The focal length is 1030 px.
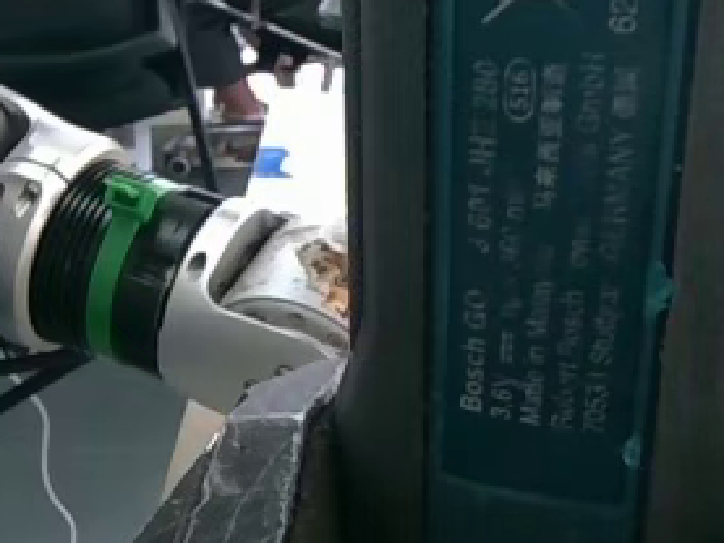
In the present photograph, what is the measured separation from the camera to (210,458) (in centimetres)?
7.5

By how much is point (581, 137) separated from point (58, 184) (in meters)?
0.251

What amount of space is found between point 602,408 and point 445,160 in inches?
0.73

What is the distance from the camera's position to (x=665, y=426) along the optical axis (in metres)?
0.064

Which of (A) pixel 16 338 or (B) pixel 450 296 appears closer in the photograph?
(B) pixel 450 296

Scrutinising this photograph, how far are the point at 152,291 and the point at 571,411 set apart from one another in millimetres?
227

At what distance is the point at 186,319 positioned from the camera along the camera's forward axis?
0.277 metres

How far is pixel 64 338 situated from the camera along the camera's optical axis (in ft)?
0.980

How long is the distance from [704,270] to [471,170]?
15 mm

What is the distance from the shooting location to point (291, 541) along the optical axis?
6.6 centimetres

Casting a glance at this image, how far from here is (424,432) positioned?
70 mm

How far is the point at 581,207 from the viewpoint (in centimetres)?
6.1

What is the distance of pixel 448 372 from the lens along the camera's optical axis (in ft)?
0.221

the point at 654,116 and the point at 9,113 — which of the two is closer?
the point at 654,116

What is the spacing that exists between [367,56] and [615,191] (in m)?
0.018

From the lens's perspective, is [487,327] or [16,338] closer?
[487,327]

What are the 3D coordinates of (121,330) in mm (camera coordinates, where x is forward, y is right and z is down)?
(288, -63, 16)

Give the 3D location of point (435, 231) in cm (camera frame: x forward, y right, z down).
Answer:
(6.5, 0.5, -0.3)

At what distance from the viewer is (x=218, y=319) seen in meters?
0.272

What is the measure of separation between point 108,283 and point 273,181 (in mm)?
264

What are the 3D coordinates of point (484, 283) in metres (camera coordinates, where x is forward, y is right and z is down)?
(0.064, 0.008, 0.001)
